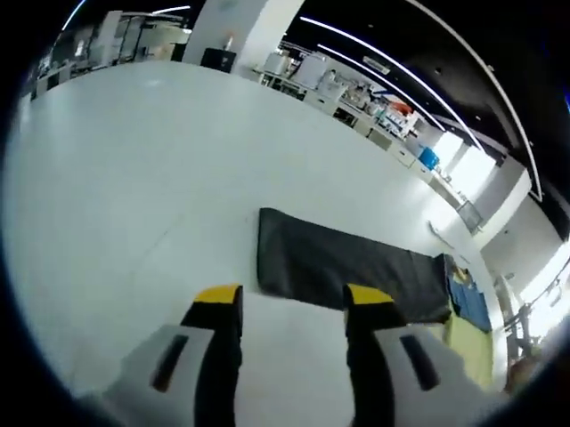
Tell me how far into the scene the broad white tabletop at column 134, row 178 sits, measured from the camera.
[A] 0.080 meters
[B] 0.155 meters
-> B
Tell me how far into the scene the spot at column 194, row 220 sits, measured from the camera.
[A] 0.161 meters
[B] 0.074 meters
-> A
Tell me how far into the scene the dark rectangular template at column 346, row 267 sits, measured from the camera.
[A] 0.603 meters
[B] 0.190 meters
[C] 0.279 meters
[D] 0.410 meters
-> B
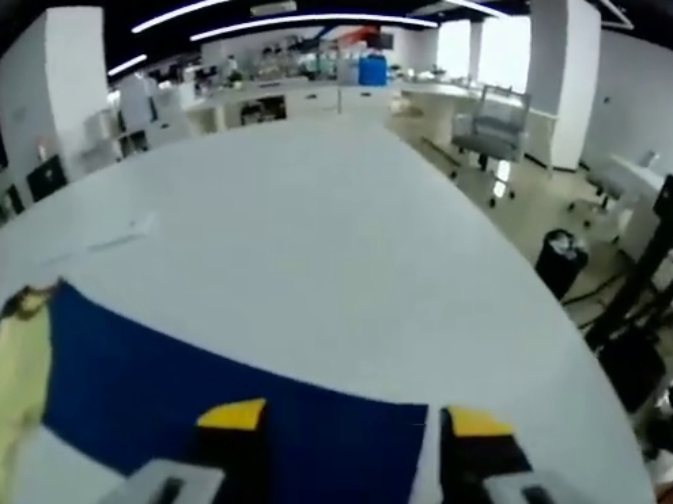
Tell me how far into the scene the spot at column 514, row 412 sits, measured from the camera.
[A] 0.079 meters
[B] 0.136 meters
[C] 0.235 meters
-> B
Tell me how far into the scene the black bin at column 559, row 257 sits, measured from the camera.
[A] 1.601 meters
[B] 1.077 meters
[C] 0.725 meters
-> B
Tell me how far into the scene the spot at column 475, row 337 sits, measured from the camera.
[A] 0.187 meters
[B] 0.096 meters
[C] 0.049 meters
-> A
